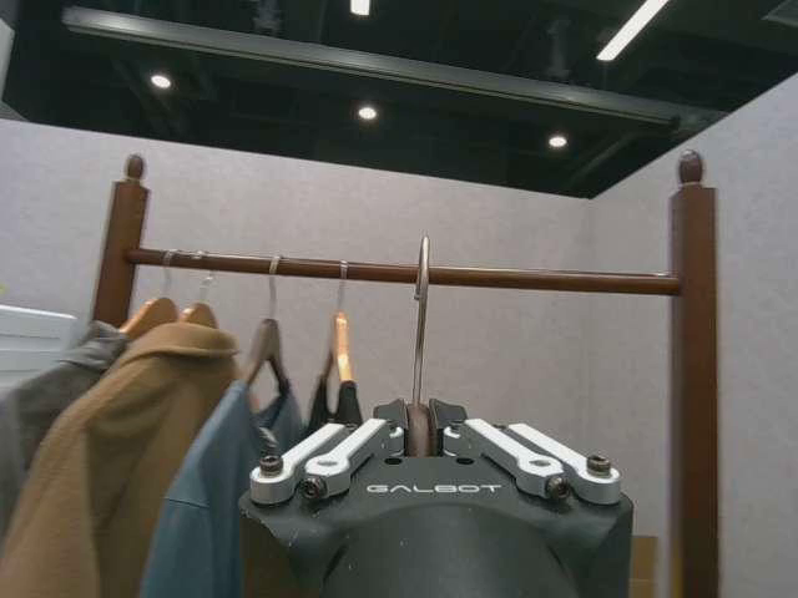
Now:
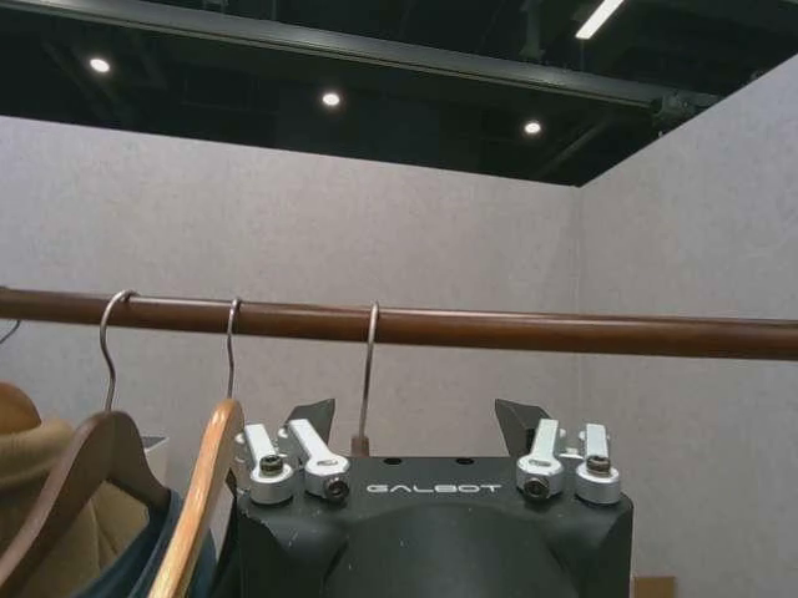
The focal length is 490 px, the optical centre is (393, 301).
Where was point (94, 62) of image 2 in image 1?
[155, 79]
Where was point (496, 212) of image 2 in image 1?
[514, 220]
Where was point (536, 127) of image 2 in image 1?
[562, 141]
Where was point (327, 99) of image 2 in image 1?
[363, 112]
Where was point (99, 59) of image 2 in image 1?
[160, 76]
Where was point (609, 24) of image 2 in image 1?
[631, 46]
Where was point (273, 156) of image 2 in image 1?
[321, 169]
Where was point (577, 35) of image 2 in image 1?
[600, 57]
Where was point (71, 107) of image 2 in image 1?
[131, 119]
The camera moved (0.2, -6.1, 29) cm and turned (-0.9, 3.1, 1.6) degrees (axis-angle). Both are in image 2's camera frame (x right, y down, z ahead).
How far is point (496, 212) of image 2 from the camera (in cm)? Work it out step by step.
Same point in image 1: (514, 220)
Lens distortion: small
Corrected for the turn = (514, 220) rotated by (0.9, -3.1, -1.6) degrees = (484, 210)
Shift in x = 484 - 496 = -12 px
Pixels from centre = 484 - 393 = 91 px
Depth = (focal length * move right - pixels from centre * move ahead) / shift = (490 * 0.2 - 91 * 29) / (-12) = (98 - 2639) / (-12) = -2541 / (-12) = 211.8 cm
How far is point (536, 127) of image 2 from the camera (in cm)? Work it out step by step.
Same point in image 1: (562, 141)
Lens distortion: small
Corrected for the turn = (562, 141) rotated by (0.9, -3.1, -1.6) degrees = (529, 131)
Shift in x = 529 - 536 = -7 px, too small to triangulate
Depth by eye ≈ 499.2 cm
